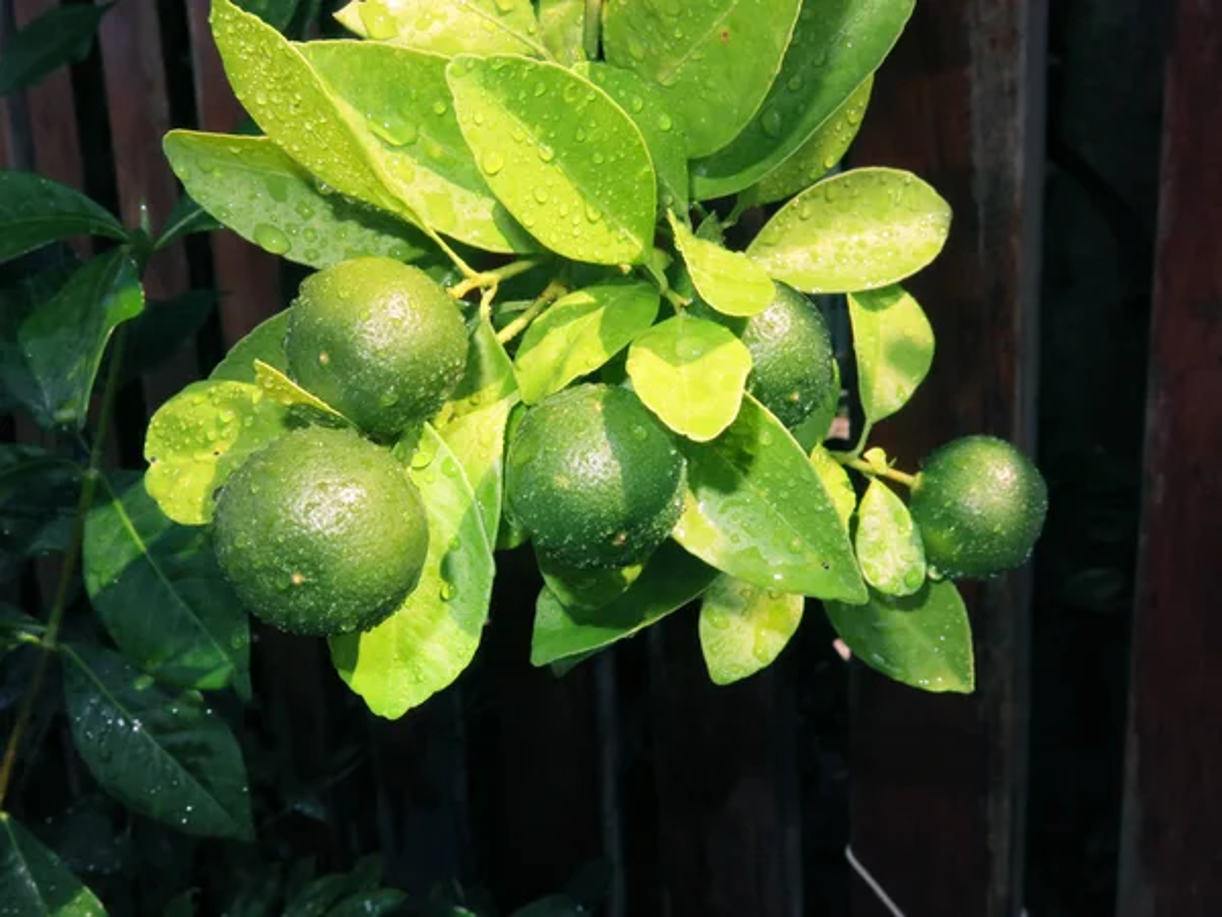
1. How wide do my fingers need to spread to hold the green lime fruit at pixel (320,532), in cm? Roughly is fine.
4 centimeters.
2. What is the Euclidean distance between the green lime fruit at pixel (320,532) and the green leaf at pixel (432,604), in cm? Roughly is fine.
3 centimeters.
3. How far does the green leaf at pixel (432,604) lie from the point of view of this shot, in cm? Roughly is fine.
35 centimeters.
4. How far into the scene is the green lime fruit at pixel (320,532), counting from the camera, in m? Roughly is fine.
0.33 meters.
